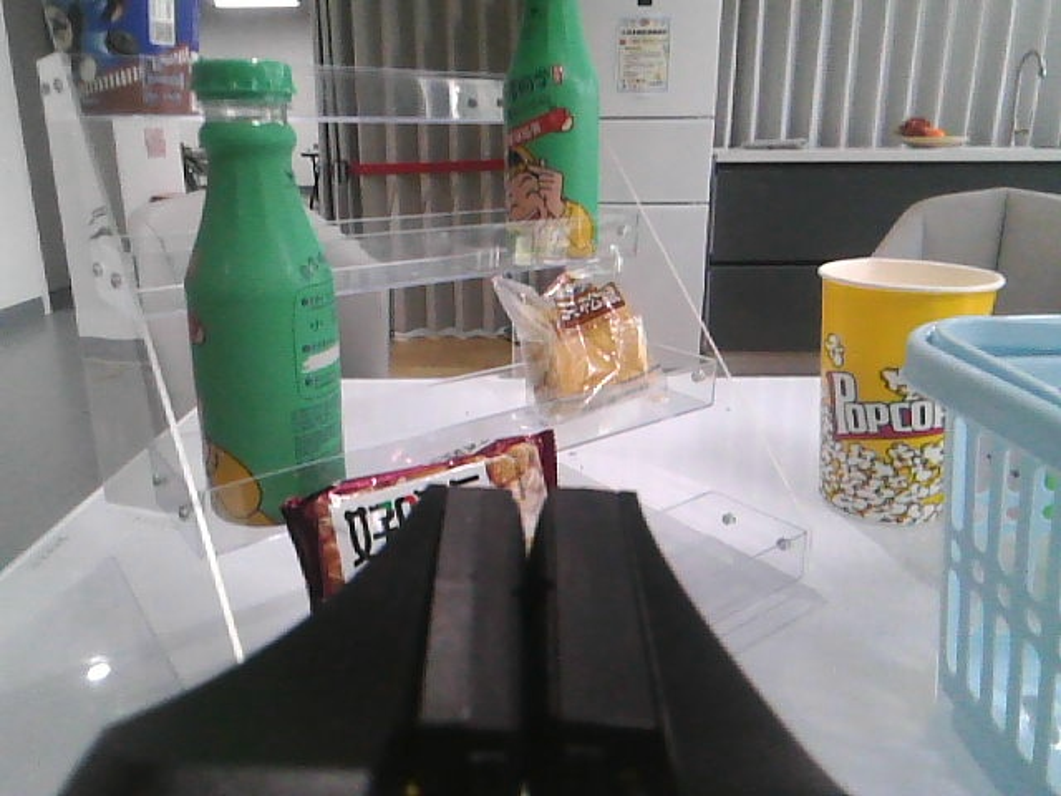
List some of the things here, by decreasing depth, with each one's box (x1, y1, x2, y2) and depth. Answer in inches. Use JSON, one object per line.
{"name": "beige armchair", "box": [874, 187, 1061, 315], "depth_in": 64.0}
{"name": "yellow popcorn bucket", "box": [819, 257, 1005, 524], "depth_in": 22.8}
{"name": "green bottle", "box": [504, 0, 600, 257], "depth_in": 20.4}
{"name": "packaged bread", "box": [494, 272, 650, 413], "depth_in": 19.9}
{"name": "green bottle", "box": [184, 60, 343, 524], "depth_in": 13.9}
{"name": "red snack bag", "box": [282, 430, 557, 607], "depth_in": 13.7}
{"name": "blue plastic basket", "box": [904, 315, 1061, 796], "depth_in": 12.1}

